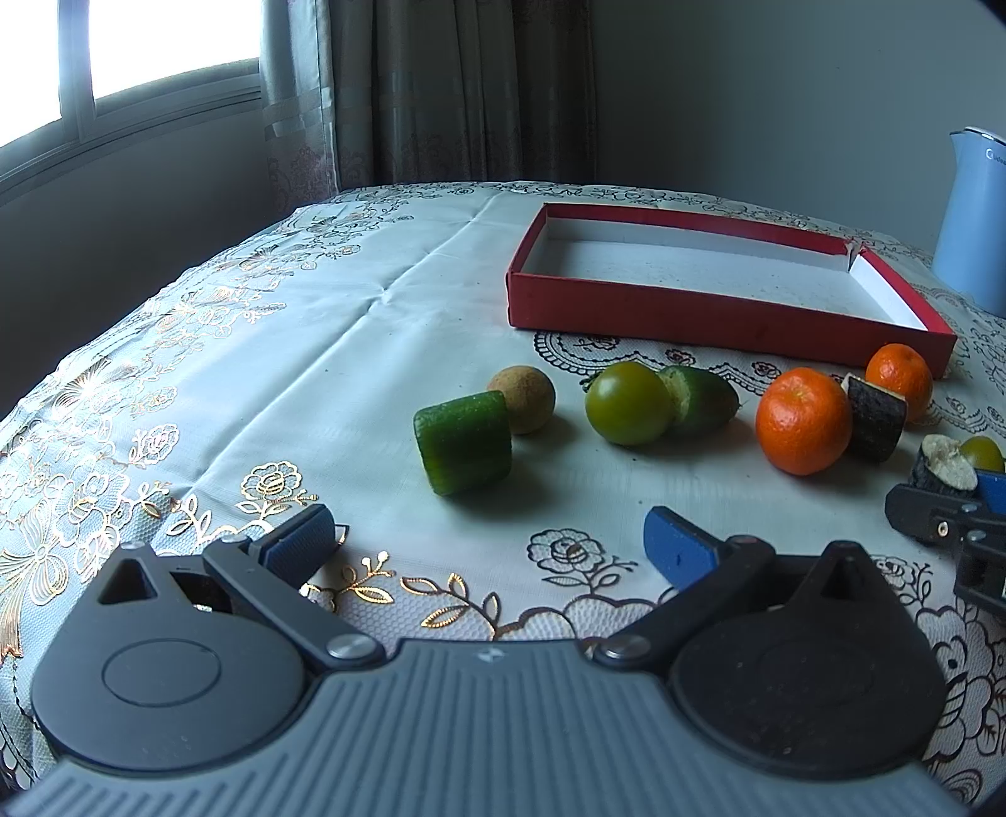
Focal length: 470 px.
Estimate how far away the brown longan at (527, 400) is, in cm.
19.8
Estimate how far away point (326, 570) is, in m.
0.143
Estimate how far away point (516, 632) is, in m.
0.125
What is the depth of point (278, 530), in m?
0.112
